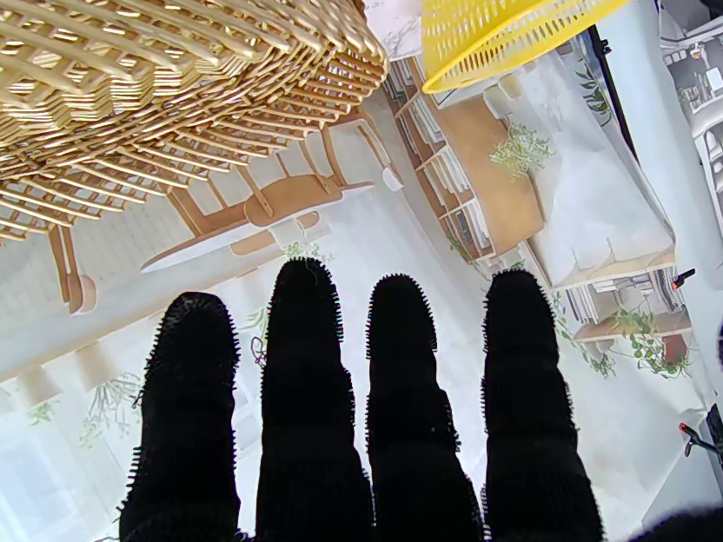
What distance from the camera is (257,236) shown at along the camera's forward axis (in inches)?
28.48

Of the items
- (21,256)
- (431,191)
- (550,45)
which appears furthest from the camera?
(431,191)

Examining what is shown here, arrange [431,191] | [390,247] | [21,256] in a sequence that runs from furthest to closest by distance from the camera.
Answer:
[431,191]
[390,247]
[21,256]

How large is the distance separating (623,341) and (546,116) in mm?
590

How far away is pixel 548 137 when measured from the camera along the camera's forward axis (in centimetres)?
105.0

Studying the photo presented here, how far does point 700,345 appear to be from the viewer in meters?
1.24

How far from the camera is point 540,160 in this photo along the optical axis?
104.9 centimetres

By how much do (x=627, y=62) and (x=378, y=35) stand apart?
5.667 feet

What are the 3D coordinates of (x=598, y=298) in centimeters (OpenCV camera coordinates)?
(59.5, 6.9, 113.1)

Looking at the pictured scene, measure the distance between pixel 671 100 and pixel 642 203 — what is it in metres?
1.08

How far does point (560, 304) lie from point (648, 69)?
1.34 m

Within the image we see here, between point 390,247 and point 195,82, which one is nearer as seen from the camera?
point 195,82

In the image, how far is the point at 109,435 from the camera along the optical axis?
601 mm

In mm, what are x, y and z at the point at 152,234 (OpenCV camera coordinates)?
(-274, -50, 669)

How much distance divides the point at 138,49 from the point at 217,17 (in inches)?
1.25

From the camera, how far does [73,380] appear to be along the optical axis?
601mm

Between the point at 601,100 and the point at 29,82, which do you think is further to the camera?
the point at 601,100

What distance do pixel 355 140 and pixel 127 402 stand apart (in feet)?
1.84

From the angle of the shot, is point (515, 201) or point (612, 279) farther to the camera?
point (612, 279)

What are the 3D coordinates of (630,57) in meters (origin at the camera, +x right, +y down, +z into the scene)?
(1.041, -0.827, 1.704)

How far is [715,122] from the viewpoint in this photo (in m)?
2.02

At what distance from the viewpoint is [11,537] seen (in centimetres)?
54.8

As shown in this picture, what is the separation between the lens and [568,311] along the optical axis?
1087 millimetres
